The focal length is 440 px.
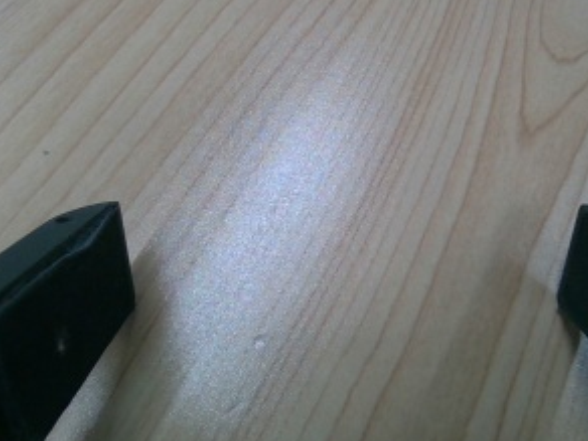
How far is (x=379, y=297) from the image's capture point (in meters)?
0.095

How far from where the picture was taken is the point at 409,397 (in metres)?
0.087

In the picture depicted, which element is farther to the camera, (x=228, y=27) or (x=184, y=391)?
(x=228, y=27)

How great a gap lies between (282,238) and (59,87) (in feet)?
0.244

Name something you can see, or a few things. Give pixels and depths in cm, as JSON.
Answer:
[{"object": "bare counter", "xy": [295, 135], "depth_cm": 11.2}]

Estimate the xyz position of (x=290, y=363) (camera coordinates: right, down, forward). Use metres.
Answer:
(-0.001, 0.030, 0.090)

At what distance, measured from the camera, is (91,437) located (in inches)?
3.37

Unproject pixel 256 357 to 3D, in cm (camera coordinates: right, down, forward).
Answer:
(-0.8, 2.8, 9.1)

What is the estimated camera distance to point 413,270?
97 mm

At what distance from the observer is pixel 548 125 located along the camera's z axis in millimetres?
111

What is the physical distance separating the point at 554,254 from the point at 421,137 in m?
0.042

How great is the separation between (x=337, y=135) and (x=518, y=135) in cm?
4.7

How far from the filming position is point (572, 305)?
3.34 inches

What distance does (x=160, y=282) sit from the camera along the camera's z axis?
98 millimetres

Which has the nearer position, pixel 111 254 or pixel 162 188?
pixel 111 254

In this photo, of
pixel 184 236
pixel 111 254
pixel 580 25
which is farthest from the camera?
pixel 580 25

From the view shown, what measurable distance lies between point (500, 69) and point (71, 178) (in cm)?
11.7

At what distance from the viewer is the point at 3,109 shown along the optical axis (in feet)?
0.384
